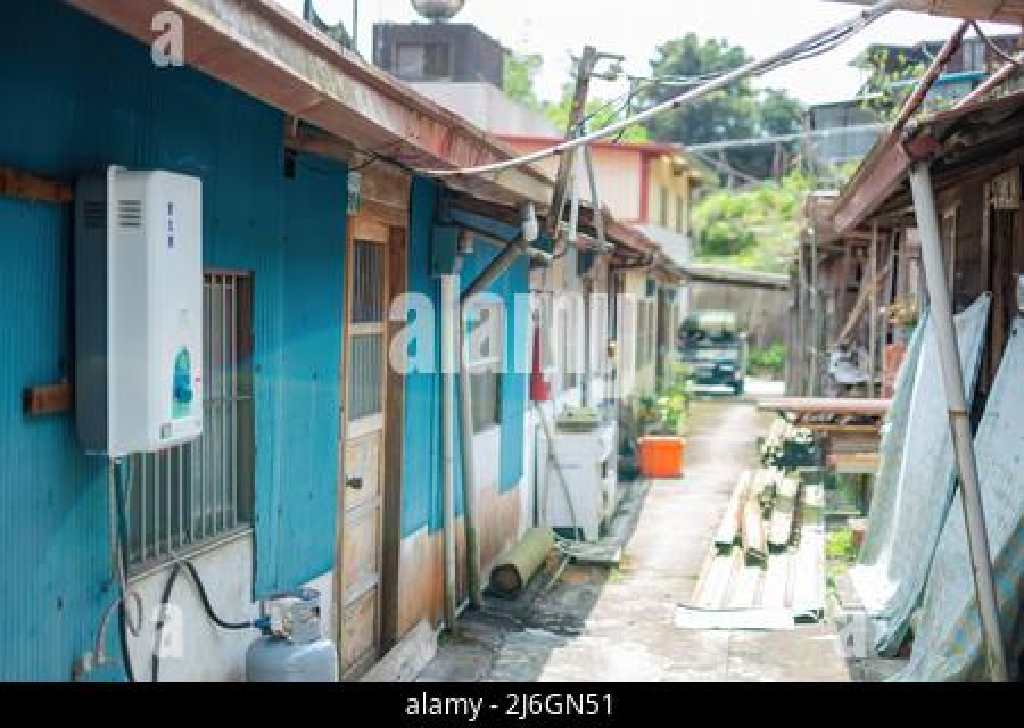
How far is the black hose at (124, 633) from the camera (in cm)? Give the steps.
Edge pixels: (120, 595), (130, 682)
Actual size ≈ 29.4 cm
Size in the image = √((130 − 120)² + (682 − 595)²) = 88 px
Focal length ≈ 1270 px
Depth = focal length × actual size / size in the image = 1270 × 29.4 / 88 = 424.3 cm
